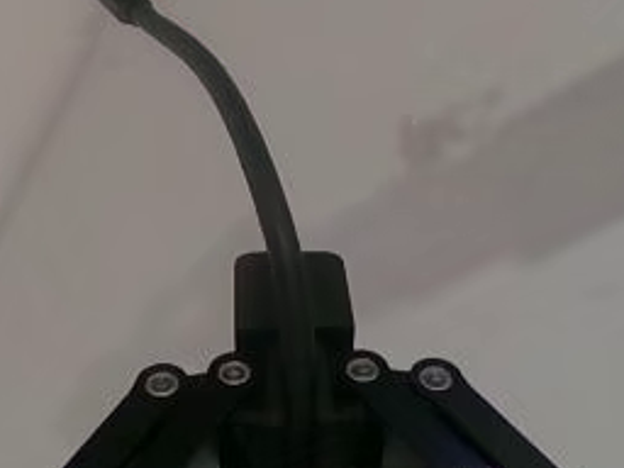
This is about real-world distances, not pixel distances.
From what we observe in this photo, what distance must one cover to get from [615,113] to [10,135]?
0.39 m

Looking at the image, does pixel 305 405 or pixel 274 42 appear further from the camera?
pixel 274 42

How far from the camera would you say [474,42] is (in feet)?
1.40

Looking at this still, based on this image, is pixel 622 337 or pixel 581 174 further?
pixel 581 174

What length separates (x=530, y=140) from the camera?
0.37 metres

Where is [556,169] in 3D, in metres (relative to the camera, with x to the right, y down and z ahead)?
(0.089, -0.024, 0.353)

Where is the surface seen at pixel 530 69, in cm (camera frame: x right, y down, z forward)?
(9.0, -6.8, 39.7)

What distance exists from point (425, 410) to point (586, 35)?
0.917ft

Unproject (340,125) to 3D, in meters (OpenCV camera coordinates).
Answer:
(0.012, -0.050, 0.435)

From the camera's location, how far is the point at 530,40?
0.41 meters

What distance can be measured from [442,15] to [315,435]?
0.33 m

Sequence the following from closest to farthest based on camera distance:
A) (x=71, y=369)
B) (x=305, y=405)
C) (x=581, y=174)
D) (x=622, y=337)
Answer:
(x=305, y=405)
(x=622, y=337)
(x=581, y=174)
(x=71, y=369)

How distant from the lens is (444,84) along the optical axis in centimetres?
41.9

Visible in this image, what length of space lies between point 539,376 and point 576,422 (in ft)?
0.07

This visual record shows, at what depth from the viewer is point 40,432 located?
0.40 metres

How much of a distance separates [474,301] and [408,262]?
36 mm

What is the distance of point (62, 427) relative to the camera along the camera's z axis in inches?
15.46

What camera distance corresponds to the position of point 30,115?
0.61 metres

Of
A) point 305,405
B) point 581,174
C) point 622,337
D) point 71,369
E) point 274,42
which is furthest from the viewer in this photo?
point 274,42

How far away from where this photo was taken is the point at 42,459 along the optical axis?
38.4 centimetres

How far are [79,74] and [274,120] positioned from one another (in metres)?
0.22

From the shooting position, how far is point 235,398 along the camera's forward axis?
0.16 meters

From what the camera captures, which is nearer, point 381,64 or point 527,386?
point 527,386
